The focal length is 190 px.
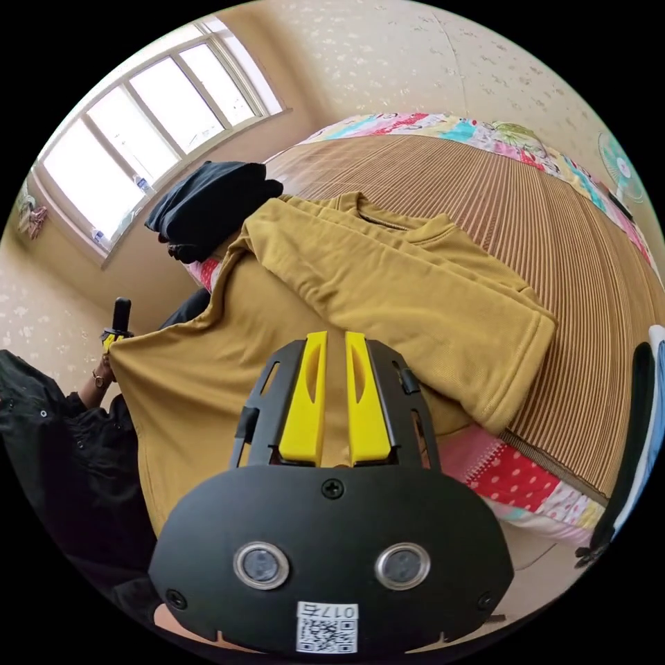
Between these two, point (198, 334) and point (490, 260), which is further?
point (198, 334)

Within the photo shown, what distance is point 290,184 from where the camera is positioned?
514 millimetres

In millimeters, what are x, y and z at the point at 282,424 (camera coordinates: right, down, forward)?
(-18, 33, 67)

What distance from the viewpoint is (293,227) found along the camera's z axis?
0.298 m

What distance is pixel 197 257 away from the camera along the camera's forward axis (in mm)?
454

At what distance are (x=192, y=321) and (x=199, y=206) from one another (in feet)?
1.014

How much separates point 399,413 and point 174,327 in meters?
0.459

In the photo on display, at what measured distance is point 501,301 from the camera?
0.472 feet

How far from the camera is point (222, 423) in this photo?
0.843ft

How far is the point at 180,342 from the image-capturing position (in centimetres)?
33.9

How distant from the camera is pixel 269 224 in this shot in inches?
12.24

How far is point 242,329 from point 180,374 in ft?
0.511

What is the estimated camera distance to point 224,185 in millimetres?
366

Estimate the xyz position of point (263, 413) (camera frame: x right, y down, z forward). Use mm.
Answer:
(-27, 30, 71)

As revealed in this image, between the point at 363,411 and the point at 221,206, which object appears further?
the point at 221,206

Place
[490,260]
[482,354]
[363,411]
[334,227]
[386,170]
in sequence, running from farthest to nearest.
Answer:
[386,170] > [334,227] > [490,260] > [482,354] > [363,411]

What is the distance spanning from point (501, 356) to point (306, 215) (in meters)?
0.353

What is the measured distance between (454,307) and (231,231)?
578 millimetres

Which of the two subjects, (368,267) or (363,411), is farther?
(368,267)

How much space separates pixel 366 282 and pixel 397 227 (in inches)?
5.63

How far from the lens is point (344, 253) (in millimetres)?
247

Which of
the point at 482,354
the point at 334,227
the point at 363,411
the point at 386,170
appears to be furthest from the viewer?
the point at 386,170

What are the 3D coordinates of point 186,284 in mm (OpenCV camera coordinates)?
(-1230, -460, 1329)
